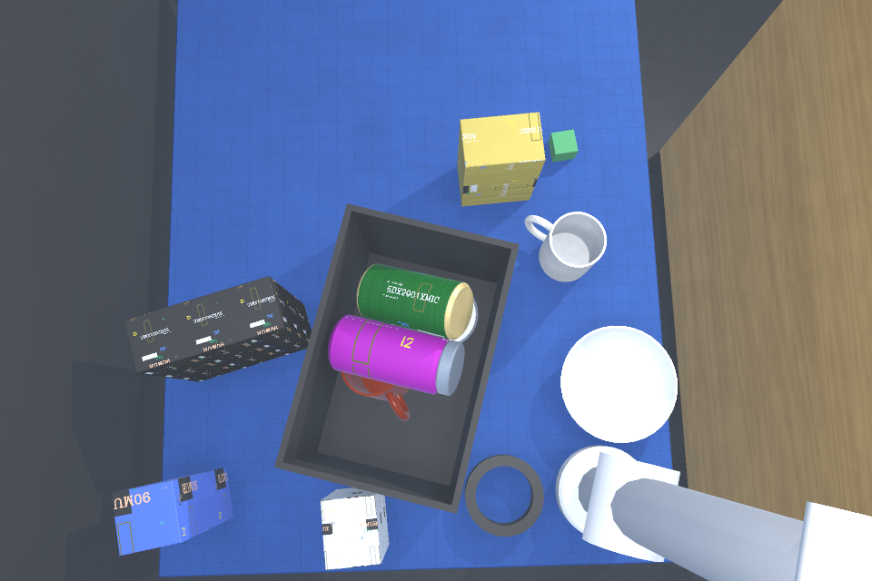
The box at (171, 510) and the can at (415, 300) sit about 0.347m from each other.
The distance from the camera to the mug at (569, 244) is 1.043m.
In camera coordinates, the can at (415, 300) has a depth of 0.807m.
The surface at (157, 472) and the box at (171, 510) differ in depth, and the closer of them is the box at (171, 510).
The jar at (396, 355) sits 0.819m from the camera.
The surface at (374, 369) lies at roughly 0.830m from the camera.
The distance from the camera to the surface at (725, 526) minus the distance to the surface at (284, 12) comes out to -0.538m.
